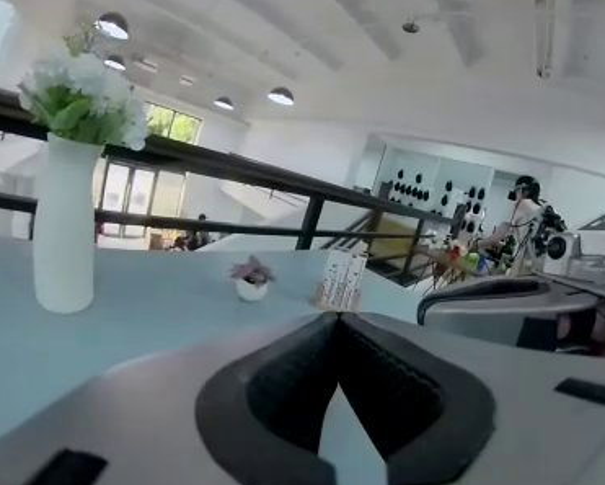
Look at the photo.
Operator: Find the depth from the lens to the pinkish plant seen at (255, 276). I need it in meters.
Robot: about 0.488 meters
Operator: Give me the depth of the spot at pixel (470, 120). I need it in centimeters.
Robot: about 277.4 centimeters
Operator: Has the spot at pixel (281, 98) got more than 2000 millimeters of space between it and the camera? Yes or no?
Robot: yes
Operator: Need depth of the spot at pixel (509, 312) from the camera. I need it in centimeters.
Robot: about 10.5 centimeters
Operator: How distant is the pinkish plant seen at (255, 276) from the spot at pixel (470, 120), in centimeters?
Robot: about 385.8 centimeters
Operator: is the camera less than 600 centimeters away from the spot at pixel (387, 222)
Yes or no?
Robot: yes
